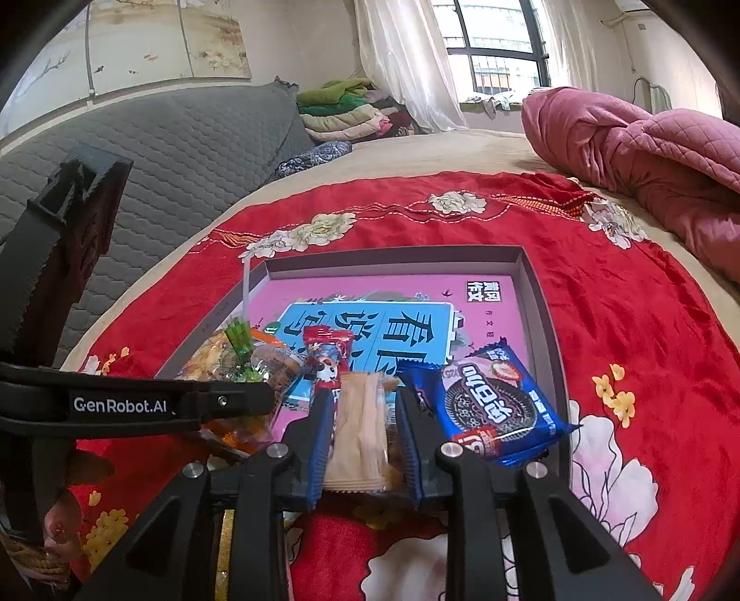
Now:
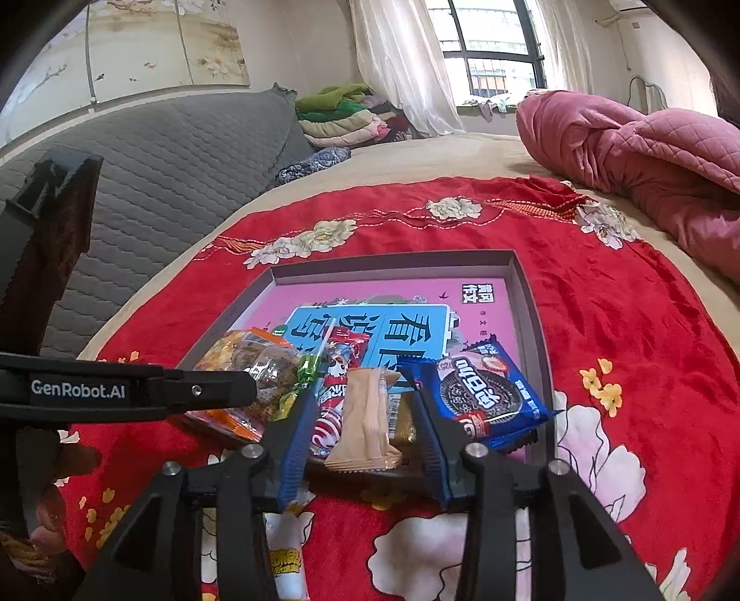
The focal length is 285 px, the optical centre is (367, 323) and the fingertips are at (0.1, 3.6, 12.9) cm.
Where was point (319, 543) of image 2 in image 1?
[308, 562]
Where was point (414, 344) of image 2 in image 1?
[415, 345]
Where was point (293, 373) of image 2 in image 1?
[287, 376]
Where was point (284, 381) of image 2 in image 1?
[276, 384]
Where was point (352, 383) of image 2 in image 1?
[346, 389]
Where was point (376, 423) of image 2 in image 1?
[374, 437]
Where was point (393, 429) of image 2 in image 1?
[391, 444]
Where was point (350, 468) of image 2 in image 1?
[344, 488]
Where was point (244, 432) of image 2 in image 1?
[231, 441]
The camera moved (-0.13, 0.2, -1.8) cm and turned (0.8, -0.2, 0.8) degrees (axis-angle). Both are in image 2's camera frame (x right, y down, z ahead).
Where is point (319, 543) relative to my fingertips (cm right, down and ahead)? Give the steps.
In image 1: (308, 562)
Lens distortion: too large to triangulate
Estimated depth: about 12.2 cm
Right of the camera: about -2.6 cm
Down from the camera: about 12.3 cm
Offset = (right, down, depth) - fingertips = (-2.6, 12.3, 12.2) - (0.1, 3.6, 12.9) = (-2.7, 8.7, -0.7) cm
Would the fingertips close on that exact spot? no
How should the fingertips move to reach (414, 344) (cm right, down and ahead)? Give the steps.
In image 1: (415, 345)
Lens distortion: small
Corrected for the turn = (415, 345) rotated by (-0.8, 0.2, -0.8) degrees = (416, 348)
Shift in y = 348 - 344 = 4 px, too small to triangulate
Estimated depth: about 22.7 cm
Right of the camera = (x - centre x) * depth / focal length = (414 - 367) * 22.7 / 285 = 3.7 cm
Down from the camera = (y - centre y) * depth / focal length = (344 - 323) * 22.7 / 285 = 1.7 cm
Offset = (right, down, depth) - fingertips = (3.7, 1.7, 22.7) - (0.1, 3.6, 12.9) = (3.6, -1.9, 9.8) cm
Would the fingertips close on that exact spot? no
